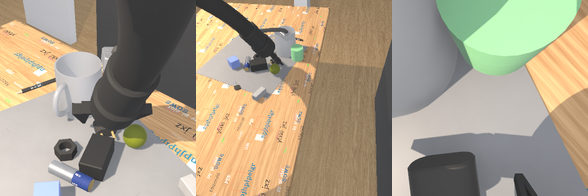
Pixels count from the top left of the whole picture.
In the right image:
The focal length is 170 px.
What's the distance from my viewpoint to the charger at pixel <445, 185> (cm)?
approx. 8.3 cm
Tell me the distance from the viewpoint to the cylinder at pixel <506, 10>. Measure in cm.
approx. 5.6 cm
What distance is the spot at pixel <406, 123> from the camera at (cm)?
approx. 10.5 cm
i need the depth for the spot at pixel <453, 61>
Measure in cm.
approx. 9.7 cm
